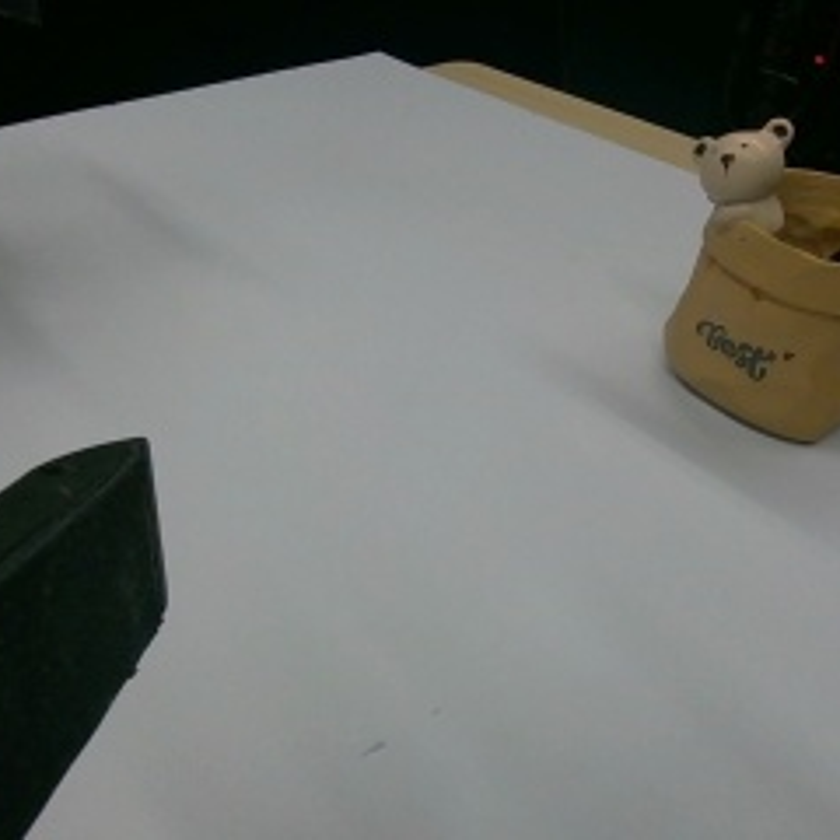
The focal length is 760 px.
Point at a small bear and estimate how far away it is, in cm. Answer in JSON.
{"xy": [740, 159], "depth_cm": 25.2}
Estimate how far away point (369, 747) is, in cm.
19.8
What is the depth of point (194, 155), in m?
0.50
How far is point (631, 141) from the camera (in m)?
0.58
